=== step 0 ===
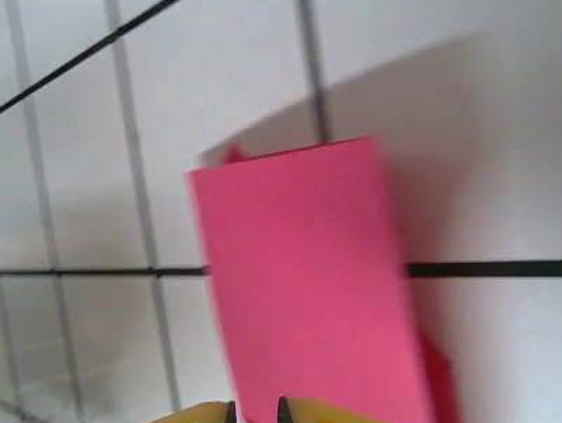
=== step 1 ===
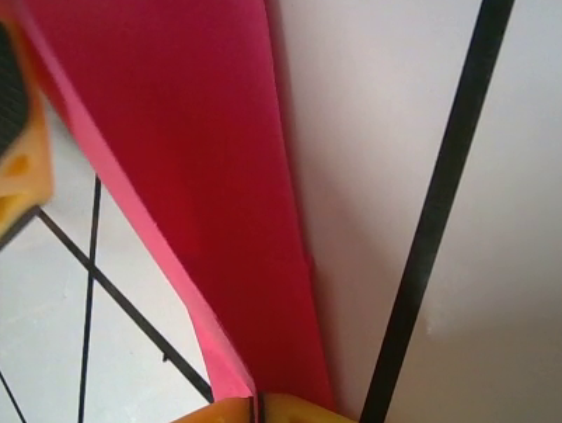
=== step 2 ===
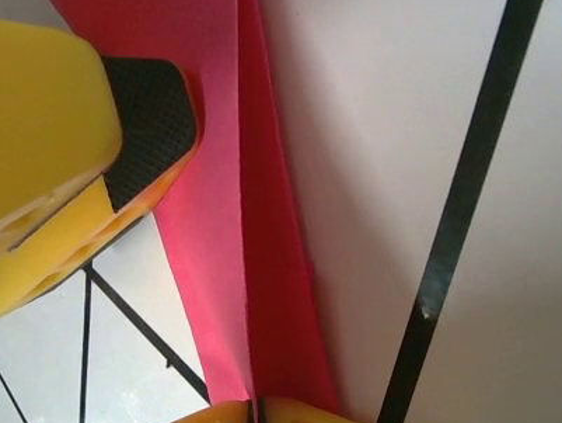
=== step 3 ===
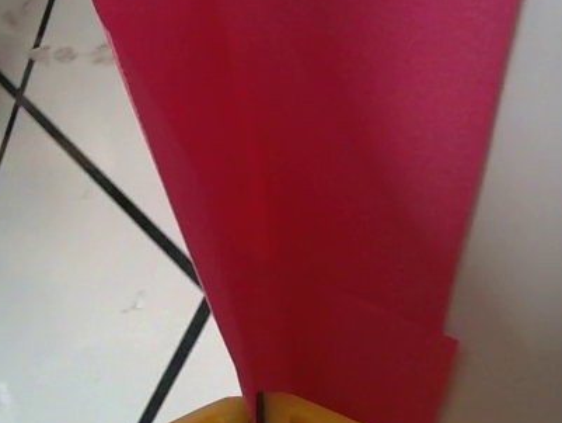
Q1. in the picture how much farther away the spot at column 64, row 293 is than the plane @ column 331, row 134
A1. 5.4 centimetres

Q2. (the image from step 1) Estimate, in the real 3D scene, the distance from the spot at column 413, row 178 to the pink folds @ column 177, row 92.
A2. 3.9 centimetres

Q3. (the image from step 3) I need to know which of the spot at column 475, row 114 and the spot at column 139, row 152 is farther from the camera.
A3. the spot at column 139, row 152

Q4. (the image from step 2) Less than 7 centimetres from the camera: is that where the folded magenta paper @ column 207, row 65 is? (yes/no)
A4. no

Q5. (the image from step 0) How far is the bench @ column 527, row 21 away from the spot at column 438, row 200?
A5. 4.4 centimetres

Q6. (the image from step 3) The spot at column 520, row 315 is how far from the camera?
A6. 8.7 centimetres

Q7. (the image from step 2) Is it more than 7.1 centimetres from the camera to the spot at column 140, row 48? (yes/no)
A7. yes

